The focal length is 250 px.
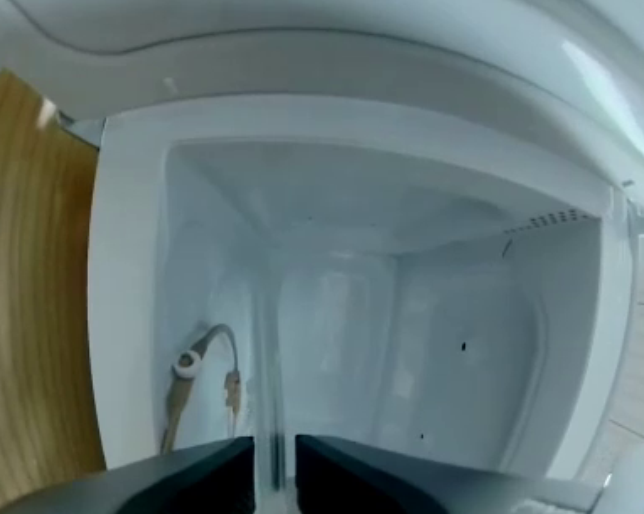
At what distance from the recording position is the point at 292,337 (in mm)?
253

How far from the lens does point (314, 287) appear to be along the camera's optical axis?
0.854 ft

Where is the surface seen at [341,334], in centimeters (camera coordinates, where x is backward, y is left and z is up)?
(-26.4, -2.2, -8.1)

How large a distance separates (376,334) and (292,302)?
0.325 ft

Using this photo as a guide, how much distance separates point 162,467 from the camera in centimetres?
4.8

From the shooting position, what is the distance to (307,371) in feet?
0.840

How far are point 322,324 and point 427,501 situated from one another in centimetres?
22.0

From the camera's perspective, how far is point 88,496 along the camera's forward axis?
27 mm

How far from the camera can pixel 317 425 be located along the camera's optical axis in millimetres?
254

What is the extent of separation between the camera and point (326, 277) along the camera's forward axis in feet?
0.861

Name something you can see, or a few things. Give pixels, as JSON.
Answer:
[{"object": "plate", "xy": [270, 454]}]

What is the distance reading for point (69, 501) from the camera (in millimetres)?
23

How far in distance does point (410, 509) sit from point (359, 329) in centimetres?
23.0

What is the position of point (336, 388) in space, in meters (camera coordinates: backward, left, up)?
(-0.261, -0.020, -0.144)
